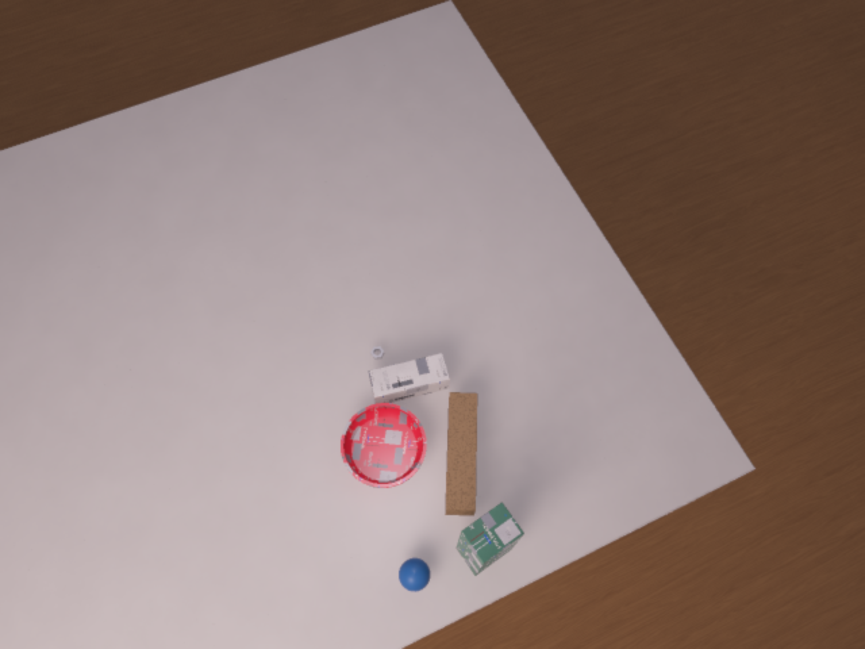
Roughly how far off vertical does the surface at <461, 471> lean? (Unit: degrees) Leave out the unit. 90
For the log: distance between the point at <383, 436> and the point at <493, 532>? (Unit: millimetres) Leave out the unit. 236
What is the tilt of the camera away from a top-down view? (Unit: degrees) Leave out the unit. 24
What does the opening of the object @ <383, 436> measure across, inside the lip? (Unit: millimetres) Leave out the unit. 104
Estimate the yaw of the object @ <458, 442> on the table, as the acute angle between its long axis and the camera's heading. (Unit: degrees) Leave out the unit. 1
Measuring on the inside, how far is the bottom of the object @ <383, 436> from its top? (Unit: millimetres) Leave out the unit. 21
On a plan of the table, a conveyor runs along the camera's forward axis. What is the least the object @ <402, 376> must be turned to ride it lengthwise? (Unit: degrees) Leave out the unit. 74
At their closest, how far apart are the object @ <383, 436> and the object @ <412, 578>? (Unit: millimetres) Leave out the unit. 91
